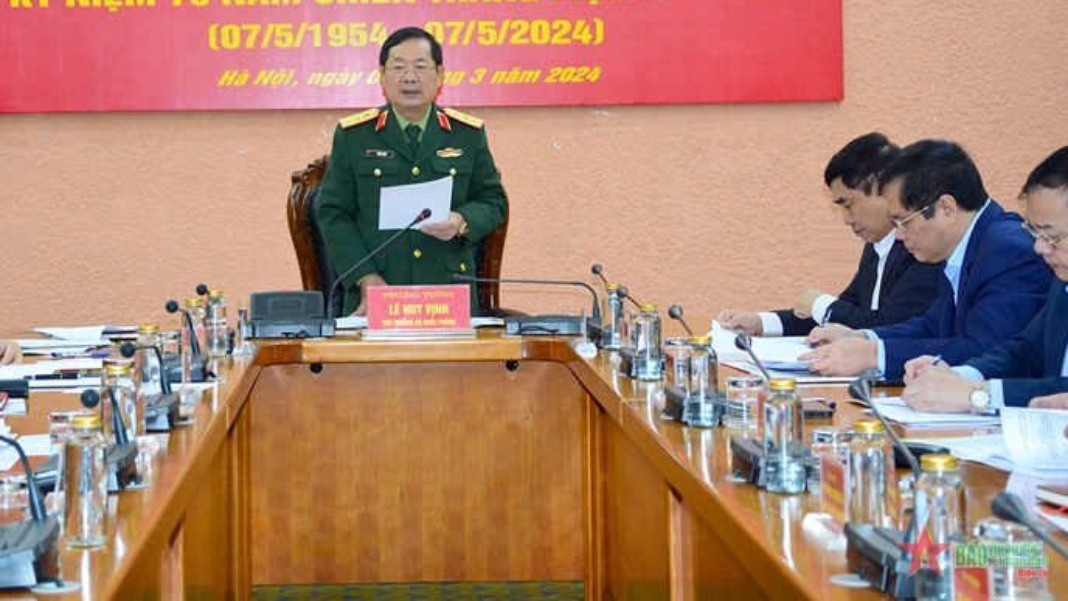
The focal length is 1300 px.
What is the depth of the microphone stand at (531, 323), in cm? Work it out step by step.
Endpoints: (453, 281), (591, 286)
True size ≈ 34.1 cm
Size in pixels = sqrt((591 - 453)^2 + (286 - 281)^2) = 138 px
Distance from the camera = focal length * true size / size in pixels = 1300 * 34.1 / 138 = 321.2 cm
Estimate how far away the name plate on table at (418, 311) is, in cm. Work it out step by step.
Endpoints: (366, 311), (470, 310)
True size ≈ 25.3 cm
Size in pixels = sqrt((470 - 366)^2 + (311 - 310)^2) = 104 px
Distance from the camera = focal length * true size / size in pixels = 1300 * 25.3 / 104 = 316.2 cm
